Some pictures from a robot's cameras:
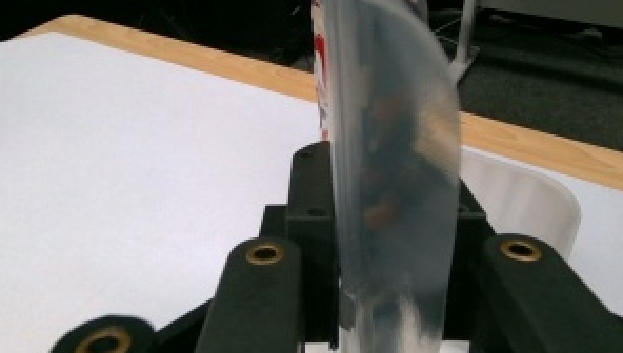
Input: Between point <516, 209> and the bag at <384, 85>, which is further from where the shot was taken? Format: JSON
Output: {"value": "point <516, 209>"}
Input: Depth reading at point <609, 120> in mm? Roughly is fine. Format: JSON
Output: {"value_mm": 1425}
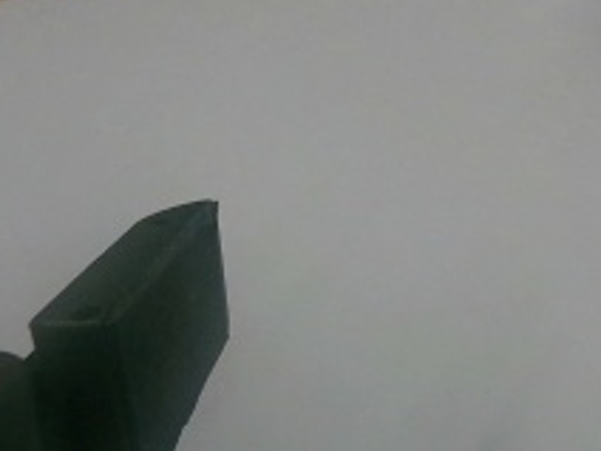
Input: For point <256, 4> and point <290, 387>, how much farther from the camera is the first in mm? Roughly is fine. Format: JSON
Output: {"value_mm": 182}
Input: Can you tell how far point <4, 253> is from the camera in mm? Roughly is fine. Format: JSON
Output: {"value_mm": 230}
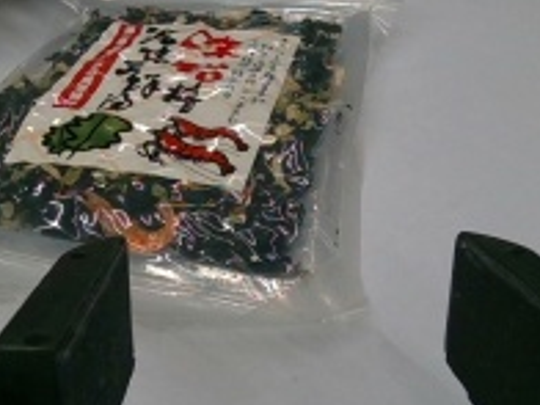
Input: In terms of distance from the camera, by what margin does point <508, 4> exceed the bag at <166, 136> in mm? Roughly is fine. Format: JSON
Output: {"value_mm": 126}
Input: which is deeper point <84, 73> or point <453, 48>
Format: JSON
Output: {"value": "point <453, 48>"}
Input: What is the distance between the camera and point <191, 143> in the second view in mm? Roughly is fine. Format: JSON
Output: {"value_mm": 273}
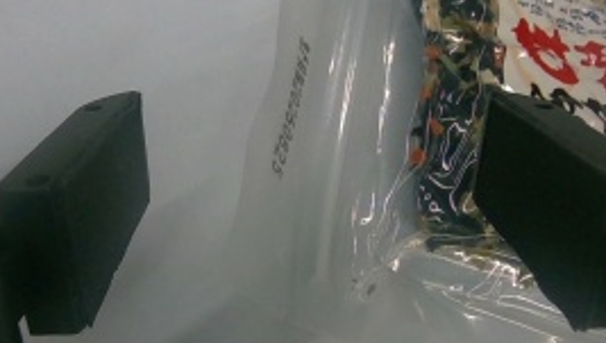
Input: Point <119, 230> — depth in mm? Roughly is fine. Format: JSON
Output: {"value_mm": 88}
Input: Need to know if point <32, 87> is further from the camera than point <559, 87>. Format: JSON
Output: {"value": false}
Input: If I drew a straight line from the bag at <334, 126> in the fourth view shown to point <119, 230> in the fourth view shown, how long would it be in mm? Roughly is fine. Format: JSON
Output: {"value_mm": 76}
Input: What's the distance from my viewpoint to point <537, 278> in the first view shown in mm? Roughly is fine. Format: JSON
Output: {"value_mm": 66}
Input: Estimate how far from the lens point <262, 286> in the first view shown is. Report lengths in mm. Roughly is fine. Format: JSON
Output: {"value_mm": 66}
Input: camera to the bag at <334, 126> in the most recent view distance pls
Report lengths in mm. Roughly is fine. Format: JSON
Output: {"value_mm": 146}
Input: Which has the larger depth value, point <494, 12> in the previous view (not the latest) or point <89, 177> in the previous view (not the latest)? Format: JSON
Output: {"value": "point <494, 12> in the previous view (not the latest)"}
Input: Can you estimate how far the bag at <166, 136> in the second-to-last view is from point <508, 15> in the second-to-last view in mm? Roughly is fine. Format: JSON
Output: {"value_mm": 224}
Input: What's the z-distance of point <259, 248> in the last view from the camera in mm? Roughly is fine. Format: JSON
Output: {"value_mm": 122}
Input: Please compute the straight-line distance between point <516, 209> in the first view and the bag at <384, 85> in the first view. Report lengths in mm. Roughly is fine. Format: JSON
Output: {"value_mm": 224}
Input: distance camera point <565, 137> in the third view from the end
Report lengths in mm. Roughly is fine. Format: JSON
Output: {"value_mm": 271}
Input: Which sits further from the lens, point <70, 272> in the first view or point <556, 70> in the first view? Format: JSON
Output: {"value": "point <556, 70> in the first view"}
